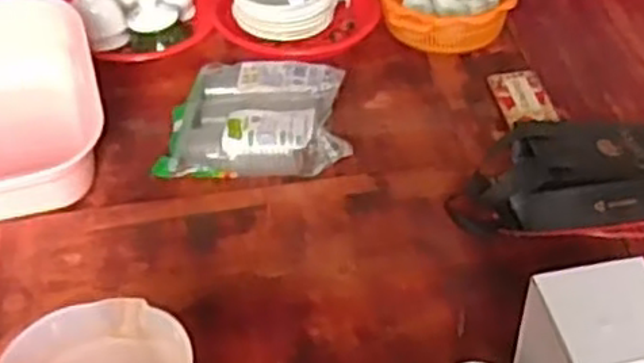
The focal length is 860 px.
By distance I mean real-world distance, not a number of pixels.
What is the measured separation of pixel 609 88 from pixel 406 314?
1.699 feet

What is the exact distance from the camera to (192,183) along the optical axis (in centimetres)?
112.4

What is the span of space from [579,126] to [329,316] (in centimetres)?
38.0

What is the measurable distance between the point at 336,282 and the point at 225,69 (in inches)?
14.85

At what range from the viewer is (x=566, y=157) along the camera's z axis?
978mm

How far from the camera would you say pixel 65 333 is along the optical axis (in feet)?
2.22

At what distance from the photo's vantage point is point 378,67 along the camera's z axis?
1290 mm

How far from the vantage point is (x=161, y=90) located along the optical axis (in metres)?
1.28

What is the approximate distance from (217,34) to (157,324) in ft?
2.33

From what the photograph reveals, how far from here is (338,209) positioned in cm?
106.1

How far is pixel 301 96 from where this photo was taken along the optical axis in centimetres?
112.7

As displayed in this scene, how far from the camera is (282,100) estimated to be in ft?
3.69

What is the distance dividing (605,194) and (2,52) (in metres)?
0.76

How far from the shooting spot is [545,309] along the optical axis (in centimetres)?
68.7

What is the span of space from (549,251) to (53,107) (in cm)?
65.6

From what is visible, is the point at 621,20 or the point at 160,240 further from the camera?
the point at 621,20

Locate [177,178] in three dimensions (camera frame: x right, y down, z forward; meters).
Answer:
(-0.175, -0.003, 1.125)

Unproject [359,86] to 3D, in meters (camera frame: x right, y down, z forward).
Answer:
(0.056, -0.136, 1.255)

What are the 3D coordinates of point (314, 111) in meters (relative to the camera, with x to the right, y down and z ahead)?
(-0.006, -0.087, 1.106)
